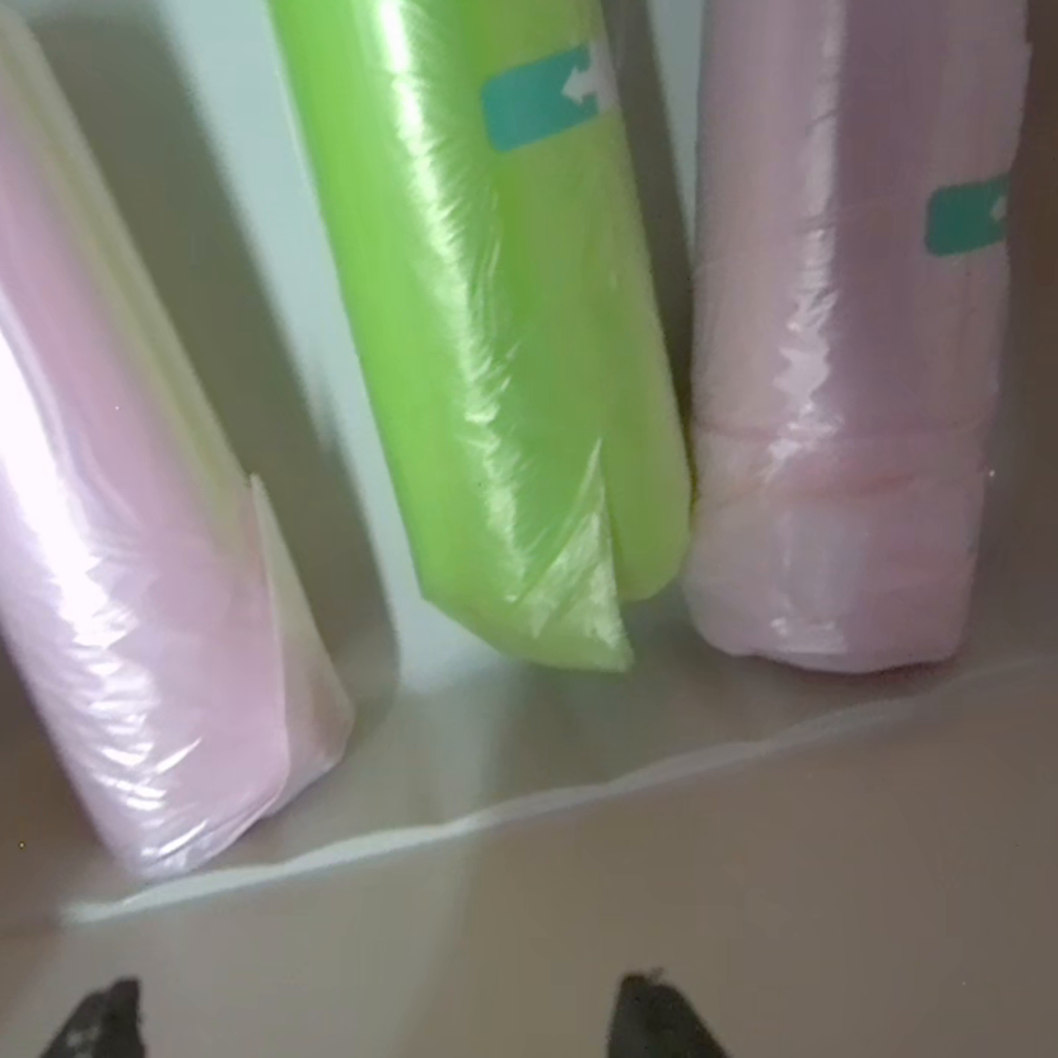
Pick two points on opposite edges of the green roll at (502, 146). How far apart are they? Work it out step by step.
Real size ≈ 4.9 cm
Edges: (320, 191), (621, 118)
Apparent size = sqrt((621 - 320)^2 + (191 - 118)^2) = 310 px
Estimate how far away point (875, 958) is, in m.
0.157
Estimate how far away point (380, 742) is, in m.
0.206
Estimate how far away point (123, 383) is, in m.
0.157
